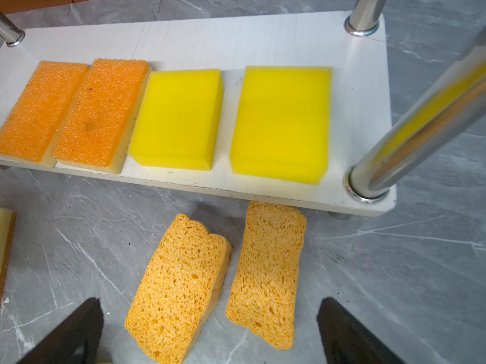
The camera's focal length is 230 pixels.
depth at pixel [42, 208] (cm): 27
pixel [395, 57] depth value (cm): 31
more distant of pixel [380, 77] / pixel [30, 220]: pixel [30, 220]
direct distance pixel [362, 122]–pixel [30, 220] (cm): 40
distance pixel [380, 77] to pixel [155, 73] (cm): 21
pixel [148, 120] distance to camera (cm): 20
